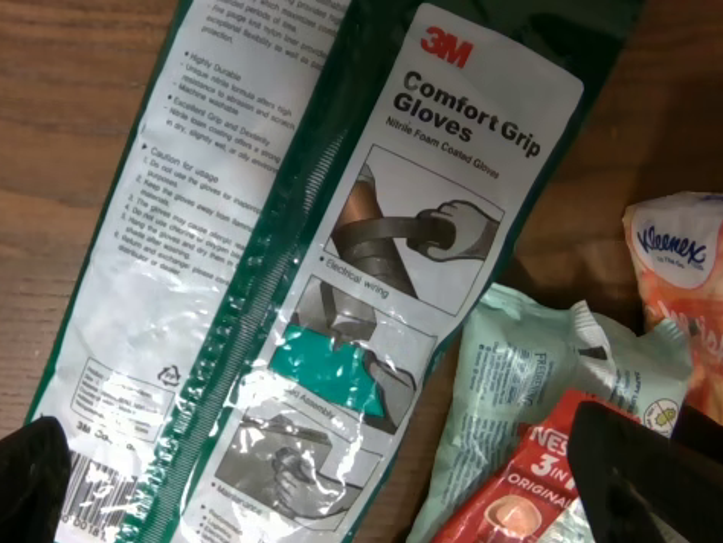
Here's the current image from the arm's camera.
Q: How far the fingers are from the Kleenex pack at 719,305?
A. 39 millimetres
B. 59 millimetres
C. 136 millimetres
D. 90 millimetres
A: C
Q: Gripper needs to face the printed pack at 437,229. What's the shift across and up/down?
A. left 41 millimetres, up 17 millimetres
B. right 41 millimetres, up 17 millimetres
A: B
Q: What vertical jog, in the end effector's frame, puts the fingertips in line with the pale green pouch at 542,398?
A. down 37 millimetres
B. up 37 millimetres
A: A
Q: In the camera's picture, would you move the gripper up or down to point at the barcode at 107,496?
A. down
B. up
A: A
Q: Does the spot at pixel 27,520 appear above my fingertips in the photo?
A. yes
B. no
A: B
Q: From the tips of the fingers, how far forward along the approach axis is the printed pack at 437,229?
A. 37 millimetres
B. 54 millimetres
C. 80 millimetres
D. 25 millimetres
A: C
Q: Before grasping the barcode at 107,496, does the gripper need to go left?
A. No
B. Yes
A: B
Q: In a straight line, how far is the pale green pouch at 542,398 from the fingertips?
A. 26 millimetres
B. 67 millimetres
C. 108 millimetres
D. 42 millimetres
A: C
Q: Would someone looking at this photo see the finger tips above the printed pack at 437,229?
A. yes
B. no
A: B
